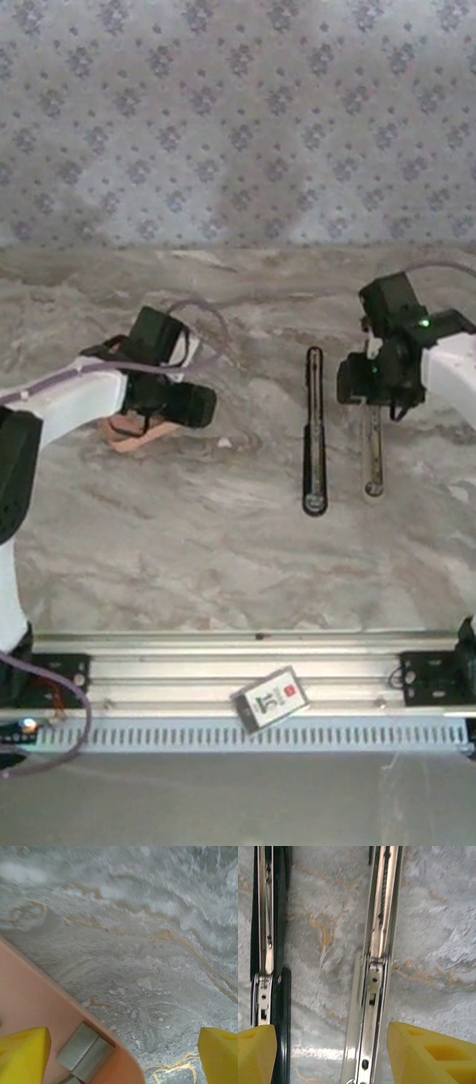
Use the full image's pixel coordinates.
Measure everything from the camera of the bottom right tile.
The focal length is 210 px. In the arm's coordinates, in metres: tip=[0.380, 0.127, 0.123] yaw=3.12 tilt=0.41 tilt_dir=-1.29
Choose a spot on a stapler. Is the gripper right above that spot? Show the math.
Stapler: pixel (268, 904)
Where the gripper would land: (345, 985)
Error right in the picture ≈ -0.060 m
Error up in the picture ≈ 0.072 m
Picture right, in the arm's axes = (cos(yaw), sin(yaw)) = (cos(3.12), sin(3.12)) = (-1.000, 0.022)
Picture up, in the arm's axes = (-sin(yaw), cos(yaw)) = (-0.022, -1.000)
Move = error right · picture right + error up · picture up = -0.060 · (-1.000, 0.022) + 0.072 · (-0.022, -1.000) = (0.058, -0.073) m
Goal = tip + move = (0.380, 0.127) + (0.058, -0.073) = (0.438, 0.054) m
Length of the move = √(0.058² + (-0.073)²) = 0.093 m
Lined up (within 0.02 m)? 0.093 ≥ 0.02, so no
